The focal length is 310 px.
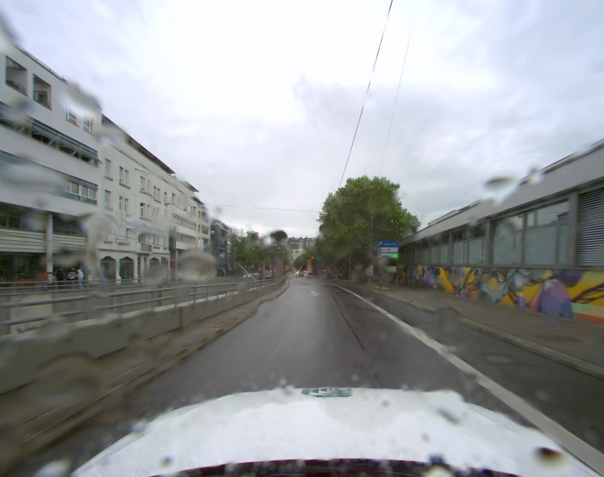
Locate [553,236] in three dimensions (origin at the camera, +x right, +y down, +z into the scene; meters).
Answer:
(9.34, -0.06, 10.92)

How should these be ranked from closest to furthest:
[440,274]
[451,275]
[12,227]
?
[451,275]
[440,274]
[12,227]

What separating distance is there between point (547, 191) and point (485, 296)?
22.5 ft

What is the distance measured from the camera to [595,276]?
8407mm

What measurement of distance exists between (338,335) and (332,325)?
1.73 m

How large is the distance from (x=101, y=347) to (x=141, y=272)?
42.1 m

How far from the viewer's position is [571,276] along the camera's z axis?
9.39 metres

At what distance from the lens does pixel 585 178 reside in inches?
353

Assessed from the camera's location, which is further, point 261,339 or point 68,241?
point 68,241

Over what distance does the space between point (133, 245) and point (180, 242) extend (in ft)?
59.6

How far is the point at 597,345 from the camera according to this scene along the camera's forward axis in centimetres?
546

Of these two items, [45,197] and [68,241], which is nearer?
[45,197]

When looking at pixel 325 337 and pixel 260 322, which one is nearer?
pixel 325 337

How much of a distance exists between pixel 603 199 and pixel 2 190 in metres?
33.3

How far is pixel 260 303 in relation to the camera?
47.9ft

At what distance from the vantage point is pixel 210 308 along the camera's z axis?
9857 millimetres

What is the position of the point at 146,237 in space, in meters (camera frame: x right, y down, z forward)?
(-21.50, 0.00, 45.19)

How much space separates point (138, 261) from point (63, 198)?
15317mm

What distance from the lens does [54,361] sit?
14.0 ft

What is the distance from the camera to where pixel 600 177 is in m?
8.47

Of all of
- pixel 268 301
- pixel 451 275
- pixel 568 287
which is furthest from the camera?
pixel 451 275

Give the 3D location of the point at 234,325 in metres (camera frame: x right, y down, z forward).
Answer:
(-1.96, 2.57, 9.12)

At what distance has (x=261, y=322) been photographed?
369 inches
